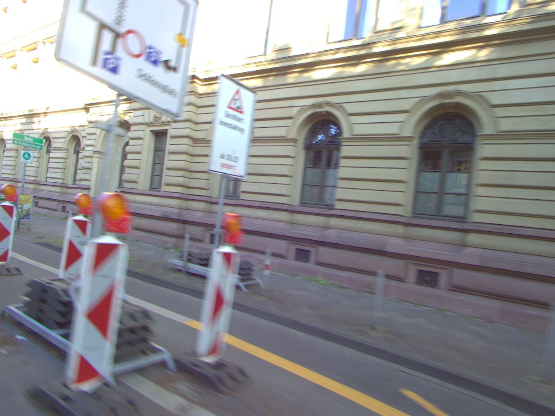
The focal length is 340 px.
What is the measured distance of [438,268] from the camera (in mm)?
7541

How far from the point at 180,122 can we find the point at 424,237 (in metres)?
6.25

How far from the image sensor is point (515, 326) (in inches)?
261

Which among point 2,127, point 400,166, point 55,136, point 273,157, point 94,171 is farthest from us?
point 2,127

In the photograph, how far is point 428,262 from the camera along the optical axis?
25.1 feet

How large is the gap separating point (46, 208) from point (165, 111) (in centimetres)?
1793

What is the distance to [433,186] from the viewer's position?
8438mm

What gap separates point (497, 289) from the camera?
690 cm

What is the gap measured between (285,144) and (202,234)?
386 cm

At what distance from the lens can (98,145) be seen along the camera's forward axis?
15.9 m

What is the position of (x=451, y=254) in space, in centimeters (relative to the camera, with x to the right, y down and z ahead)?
(373, 97, 749)

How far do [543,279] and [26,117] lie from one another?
2535 cm

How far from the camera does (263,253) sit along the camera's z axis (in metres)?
9.82

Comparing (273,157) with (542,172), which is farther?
(273,157)

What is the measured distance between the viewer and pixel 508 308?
6800mm

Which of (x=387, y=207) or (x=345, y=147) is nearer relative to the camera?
(x=387, y=207)

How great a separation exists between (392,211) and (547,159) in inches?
119

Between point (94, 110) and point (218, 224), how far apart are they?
10.3 meters

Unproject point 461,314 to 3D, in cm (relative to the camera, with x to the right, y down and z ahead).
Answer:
(374, 210, 710)

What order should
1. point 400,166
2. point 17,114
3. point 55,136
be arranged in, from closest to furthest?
point 400,166, point 55,136, point 17,114

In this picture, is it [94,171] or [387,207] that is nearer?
[387,207]

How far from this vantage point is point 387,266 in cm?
800

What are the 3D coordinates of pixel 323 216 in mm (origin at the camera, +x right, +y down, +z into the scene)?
(1258, 240, 9489)
